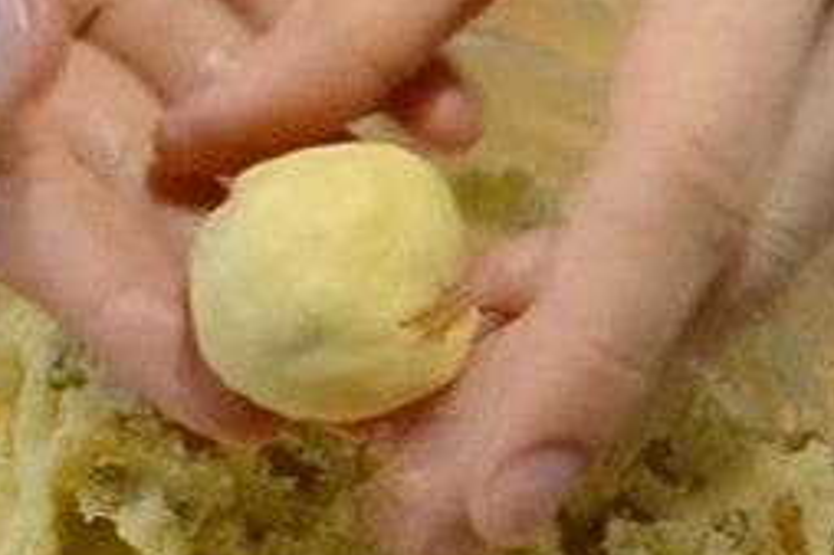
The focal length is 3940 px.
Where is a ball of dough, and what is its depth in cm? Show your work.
Pixel: (333, 284)
Edge pixels: (201, 353), (461, 218)
Apparent size = √((461 - 201)² + (353 - 218)²) = 293 px
Real size ≈ 4.0 cm
Distance from the camera = focal length · real size / apparent size = 3940 · 4.0 / 293 = 53.8 cm
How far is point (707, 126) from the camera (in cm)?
49.1
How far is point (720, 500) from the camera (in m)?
0.60
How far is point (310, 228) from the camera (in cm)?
54.3
